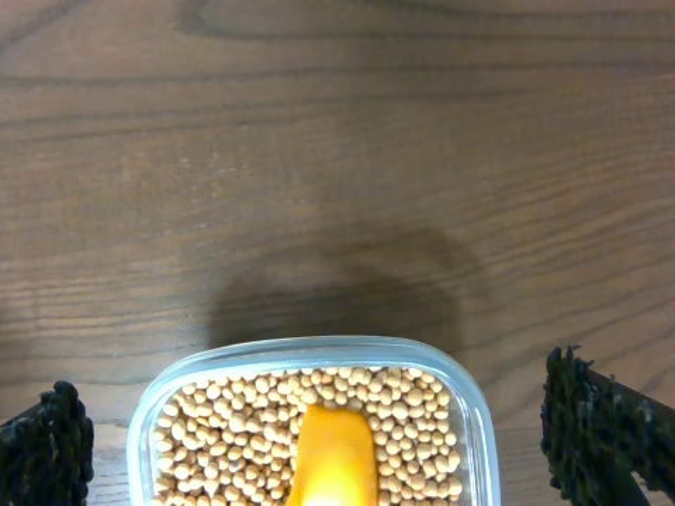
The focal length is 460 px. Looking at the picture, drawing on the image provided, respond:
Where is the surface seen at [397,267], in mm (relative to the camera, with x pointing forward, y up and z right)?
(268, -8, 34)

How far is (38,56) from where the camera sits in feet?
0.844

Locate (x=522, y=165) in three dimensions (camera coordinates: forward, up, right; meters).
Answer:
(0.267, 0.050, 0.104)

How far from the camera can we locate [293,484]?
19.2 cm

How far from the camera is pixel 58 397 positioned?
3.33 inches

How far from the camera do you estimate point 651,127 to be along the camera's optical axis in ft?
0.881

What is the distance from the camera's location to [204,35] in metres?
0.259

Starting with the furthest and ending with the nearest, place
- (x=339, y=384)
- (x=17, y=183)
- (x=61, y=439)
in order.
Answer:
(x=17, y=183), (x=339, y=384), (x=61, y=439)

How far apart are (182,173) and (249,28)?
9.3 centimetres

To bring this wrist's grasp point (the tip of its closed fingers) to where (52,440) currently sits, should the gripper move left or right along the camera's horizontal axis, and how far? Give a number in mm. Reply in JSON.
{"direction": "left", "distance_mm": 45}

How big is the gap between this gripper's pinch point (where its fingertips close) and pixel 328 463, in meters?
0.110

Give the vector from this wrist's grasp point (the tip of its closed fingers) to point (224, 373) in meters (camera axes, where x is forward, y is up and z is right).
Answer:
(0.103, -0.018, -0.042)

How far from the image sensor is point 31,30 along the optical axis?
0.257 meters

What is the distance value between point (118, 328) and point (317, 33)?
210 millimetres

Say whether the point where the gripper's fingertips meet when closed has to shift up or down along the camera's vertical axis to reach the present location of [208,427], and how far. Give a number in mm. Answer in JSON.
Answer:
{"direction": "down", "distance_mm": 48}

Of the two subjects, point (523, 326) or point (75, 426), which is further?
point (523, 326)

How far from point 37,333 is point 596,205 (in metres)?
0.339

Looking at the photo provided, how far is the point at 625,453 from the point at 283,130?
0.745 ft

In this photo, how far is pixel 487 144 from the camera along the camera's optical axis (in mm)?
266

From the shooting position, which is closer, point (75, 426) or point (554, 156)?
point (75, 426)

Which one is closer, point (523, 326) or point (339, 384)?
point (339, 384)

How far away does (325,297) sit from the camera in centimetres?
26.8

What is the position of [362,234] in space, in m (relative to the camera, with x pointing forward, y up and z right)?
(0.267, 0.011, 0.014)

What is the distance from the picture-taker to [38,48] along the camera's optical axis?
0.844 ft

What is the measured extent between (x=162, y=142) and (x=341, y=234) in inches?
4.66

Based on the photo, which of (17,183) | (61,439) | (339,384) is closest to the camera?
(61,439)

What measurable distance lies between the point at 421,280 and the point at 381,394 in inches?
3.17
